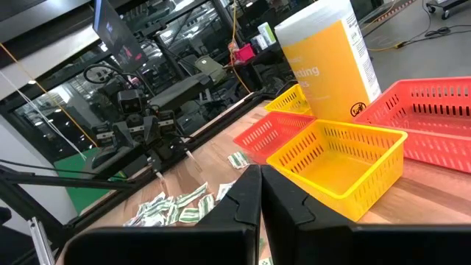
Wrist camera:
Q1. Depth of the red-orange basket located at (422, 106) from the viewer?
A1. 338 millimetres.

Q2. Is the tool tip left of the red-orange basket located at (422, 106)?
A2. Yes.

